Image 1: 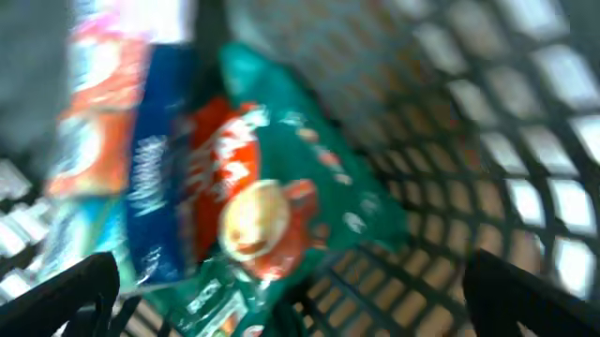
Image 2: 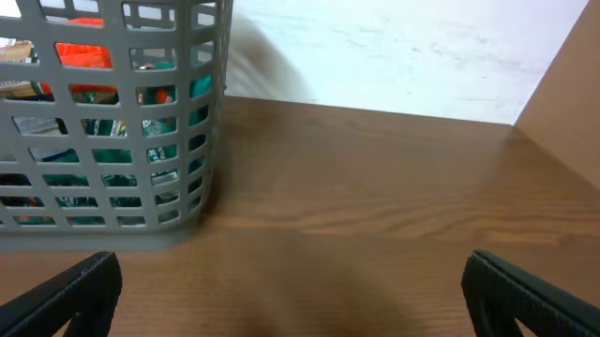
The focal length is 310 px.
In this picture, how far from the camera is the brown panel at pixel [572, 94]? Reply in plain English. It's 0.554 metres away.
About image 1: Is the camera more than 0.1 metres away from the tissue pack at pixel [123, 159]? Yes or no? Yes.
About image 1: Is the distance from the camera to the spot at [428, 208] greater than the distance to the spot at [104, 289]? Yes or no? Yes.
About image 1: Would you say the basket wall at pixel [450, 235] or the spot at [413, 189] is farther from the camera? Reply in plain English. I'd go with the spot at [413, 189].
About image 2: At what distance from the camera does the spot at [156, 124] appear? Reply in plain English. About 0.207 metres from the camera.
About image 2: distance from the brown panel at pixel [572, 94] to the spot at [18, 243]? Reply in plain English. Roughly 0.830 metres in a straight line.
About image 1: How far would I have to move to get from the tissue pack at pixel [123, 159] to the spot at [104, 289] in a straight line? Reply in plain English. Best guess: 0.103 metres.
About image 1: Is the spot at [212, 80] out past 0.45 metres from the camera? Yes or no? No.
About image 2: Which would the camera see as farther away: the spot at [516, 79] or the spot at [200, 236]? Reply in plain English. The spot at [516, 79], it's more distant.
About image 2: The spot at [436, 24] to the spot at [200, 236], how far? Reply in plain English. ~0.541 metres
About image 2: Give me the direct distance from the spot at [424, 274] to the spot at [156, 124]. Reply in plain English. approx 0.284 metres
